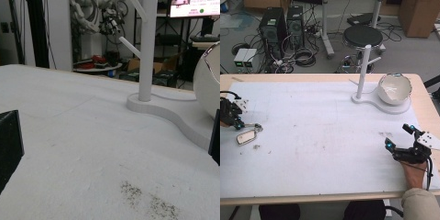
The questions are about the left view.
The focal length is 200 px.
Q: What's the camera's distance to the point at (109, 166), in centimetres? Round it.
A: 20
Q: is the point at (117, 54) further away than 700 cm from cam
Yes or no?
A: No
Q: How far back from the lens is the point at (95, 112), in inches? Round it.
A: 13
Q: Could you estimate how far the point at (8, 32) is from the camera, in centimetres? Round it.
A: 208
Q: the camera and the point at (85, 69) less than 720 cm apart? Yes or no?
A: Yes
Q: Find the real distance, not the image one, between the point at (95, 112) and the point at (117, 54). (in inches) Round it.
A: 127
